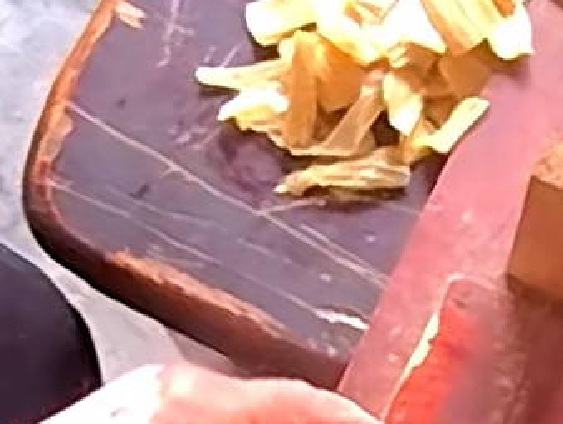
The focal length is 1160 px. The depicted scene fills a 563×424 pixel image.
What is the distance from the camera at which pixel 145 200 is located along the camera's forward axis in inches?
18.56

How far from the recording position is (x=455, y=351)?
41.0 centimetres

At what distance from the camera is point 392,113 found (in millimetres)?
457

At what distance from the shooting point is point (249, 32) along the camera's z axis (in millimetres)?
495

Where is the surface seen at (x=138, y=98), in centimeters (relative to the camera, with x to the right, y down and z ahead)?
(-6.0, -4.8, 49.1)

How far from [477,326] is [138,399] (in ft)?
0.436

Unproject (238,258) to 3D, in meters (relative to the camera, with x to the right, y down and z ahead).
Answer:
(-0.017, 0.018, 0.460)

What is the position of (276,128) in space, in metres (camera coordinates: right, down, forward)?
(-0.002, -0.034, 0.471)

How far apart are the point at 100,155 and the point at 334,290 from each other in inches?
4.48

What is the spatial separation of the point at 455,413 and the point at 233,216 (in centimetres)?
12.2

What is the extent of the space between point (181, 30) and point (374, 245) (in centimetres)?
13.0

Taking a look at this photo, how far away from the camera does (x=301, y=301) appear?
44.9 centimetres

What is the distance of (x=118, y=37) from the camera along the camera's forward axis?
50.3 cm

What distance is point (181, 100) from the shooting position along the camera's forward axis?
48.8cm

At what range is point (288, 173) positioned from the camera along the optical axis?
468 millimetres

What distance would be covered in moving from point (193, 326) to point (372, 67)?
0.123 m

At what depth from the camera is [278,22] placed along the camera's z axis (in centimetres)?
49.3
